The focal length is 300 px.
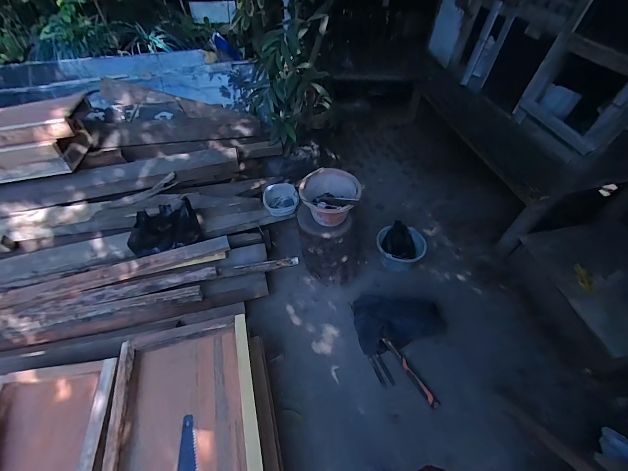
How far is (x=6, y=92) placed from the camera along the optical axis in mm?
1686

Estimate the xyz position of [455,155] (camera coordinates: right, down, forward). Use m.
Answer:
(0.902, -0.511, 1.914)

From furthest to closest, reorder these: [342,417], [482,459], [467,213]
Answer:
[467,213] > [342,417] > [482,459]

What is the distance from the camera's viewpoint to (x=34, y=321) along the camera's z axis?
1.222 meters

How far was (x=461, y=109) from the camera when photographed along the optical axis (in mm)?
1772

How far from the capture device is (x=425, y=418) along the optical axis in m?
1.154

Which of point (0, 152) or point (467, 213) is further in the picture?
point (467, 213)

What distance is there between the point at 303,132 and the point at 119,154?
976 millimetres

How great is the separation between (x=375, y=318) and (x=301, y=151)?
42.76 inches

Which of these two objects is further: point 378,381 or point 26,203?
point 26,203

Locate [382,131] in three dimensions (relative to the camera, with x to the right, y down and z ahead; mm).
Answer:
(555, -842, 2422)

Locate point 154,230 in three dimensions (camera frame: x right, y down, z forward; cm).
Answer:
(-67.9, -2.2, 127.2)

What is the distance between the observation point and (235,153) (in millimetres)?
1558

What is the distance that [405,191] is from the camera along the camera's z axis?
2.008m

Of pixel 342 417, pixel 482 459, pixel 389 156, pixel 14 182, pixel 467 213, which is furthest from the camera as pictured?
pixel 389 156

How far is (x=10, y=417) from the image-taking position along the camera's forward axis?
3.283 feet

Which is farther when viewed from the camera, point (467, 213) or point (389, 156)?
point (389, 156)

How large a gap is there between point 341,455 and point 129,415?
0.741m

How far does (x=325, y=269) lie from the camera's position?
1431 mm

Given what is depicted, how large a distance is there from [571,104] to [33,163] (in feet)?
7.381

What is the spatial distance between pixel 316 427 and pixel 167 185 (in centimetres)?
127.7

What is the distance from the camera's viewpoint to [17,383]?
1044 mm

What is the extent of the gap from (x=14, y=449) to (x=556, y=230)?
2.386m
